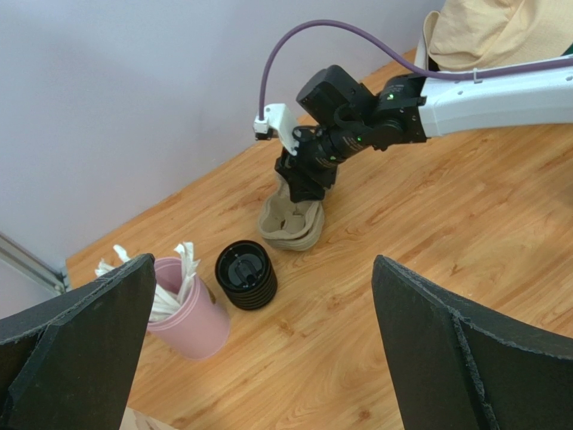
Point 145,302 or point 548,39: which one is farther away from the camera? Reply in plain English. Of point 145,302 and point 548,39, the camera is farther from point 548,39.
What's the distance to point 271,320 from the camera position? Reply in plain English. The depth of point 271,320 is 64.2 cm.
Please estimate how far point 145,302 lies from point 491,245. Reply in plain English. The vector from point 145,302 to point 491,245 has a length of 63.2 cm.
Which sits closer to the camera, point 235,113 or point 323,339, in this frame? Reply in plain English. In the comparison between point 235,113 and point 323,339, the closer to the camera is point 323,339.
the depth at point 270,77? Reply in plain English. The camera is separated from point 270,77 by 81.7 cm.
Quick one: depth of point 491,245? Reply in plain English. Seen from the camera, point 491,245 lies at a depth of 64.0 cm.
